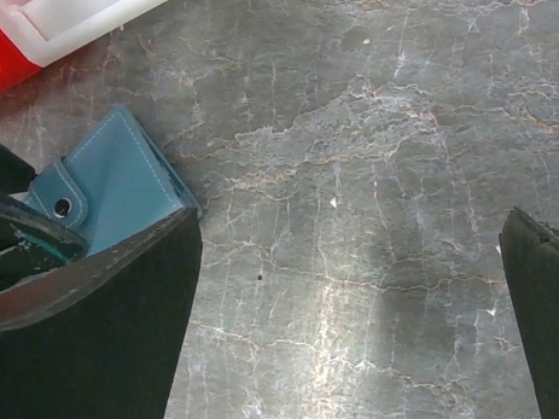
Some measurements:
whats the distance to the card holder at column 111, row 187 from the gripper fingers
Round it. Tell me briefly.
The separation between the fingertips and the card holder at column 111, row 187 measures 6in.
